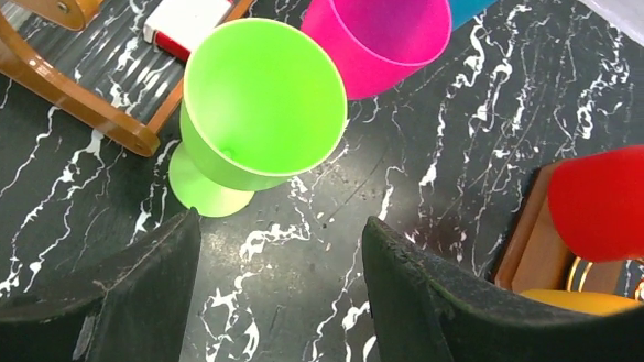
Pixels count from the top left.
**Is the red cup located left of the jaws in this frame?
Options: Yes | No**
No

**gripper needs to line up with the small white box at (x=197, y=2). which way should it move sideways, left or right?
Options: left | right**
left

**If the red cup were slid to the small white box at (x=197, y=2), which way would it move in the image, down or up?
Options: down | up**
up

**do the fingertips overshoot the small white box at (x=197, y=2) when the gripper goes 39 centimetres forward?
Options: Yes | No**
Yes

